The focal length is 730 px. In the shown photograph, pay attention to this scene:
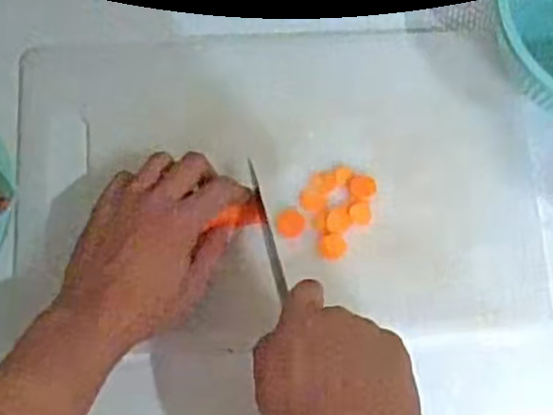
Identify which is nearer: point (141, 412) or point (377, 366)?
point (377, 366)

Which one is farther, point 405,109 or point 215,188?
point 405,109

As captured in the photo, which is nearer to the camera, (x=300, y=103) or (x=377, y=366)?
(x=377, y=366)

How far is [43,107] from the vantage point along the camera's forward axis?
1.934ft

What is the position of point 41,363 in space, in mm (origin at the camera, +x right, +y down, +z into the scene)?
(-133, 88, 414)

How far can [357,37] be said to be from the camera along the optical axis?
0.615 meters

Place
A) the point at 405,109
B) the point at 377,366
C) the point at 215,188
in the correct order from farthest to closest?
the point at 405,109 → the point at 215,188 → the point at 377,366

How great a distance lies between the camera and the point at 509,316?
1.797ft

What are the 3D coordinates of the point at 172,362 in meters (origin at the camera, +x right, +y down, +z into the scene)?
(-0.076, 0.113, 0.536)

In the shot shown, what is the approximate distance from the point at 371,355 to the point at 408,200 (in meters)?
0.175

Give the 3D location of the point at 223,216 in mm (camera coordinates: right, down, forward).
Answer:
(-39, 7, 544)

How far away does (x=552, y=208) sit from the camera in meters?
0.571

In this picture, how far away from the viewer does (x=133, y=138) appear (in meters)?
0.590

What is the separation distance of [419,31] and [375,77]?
0.201 ft

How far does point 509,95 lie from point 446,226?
122mm

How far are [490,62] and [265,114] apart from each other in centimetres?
18.6

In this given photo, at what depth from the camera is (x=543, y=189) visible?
57.3cm

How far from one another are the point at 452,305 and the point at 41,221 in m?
0.320

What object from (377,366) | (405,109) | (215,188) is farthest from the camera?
(405,109)

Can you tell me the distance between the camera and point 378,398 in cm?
40.0

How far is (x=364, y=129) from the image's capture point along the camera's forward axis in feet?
1.921

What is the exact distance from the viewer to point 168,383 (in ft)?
1.752

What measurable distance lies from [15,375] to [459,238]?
1.079 feet
